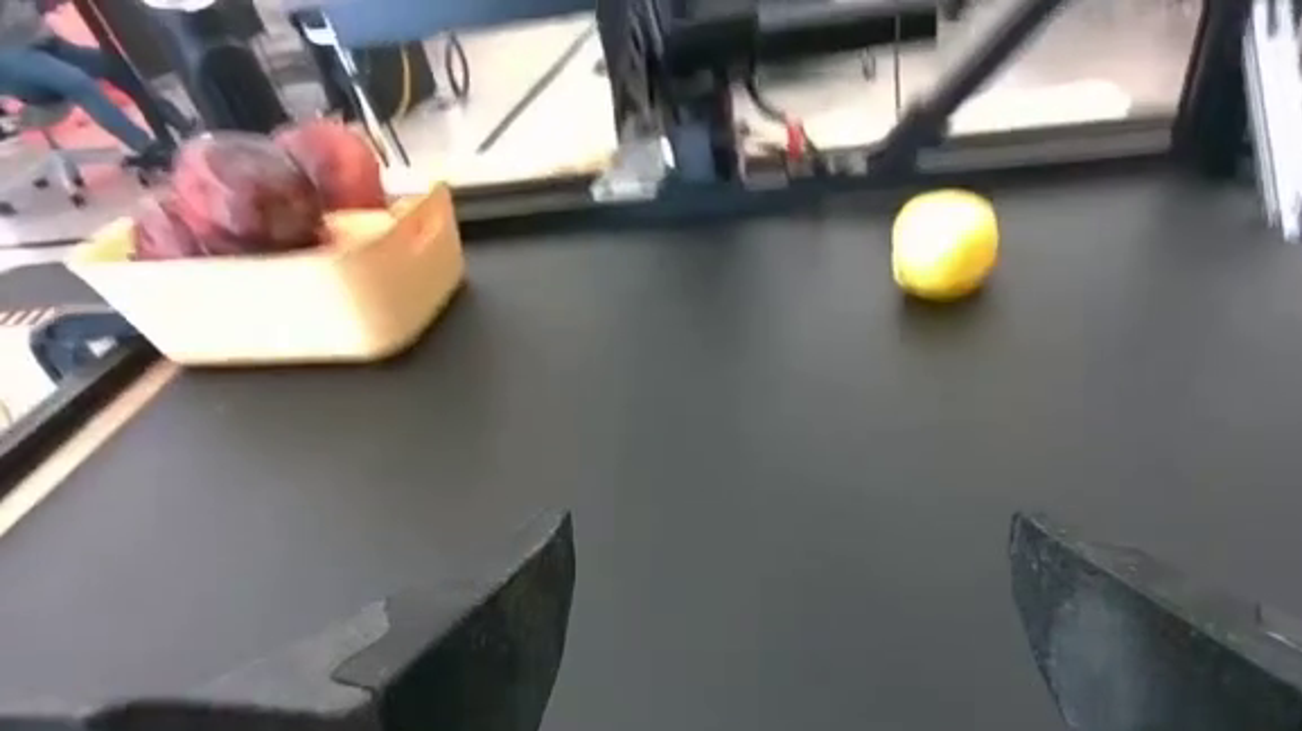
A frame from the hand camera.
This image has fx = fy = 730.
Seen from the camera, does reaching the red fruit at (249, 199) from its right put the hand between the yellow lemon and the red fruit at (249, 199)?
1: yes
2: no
1

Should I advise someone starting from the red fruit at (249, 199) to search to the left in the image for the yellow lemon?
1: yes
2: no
2

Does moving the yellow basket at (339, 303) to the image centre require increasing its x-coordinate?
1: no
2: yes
2

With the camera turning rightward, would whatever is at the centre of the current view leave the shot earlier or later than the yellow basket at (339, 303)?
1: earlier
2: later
2

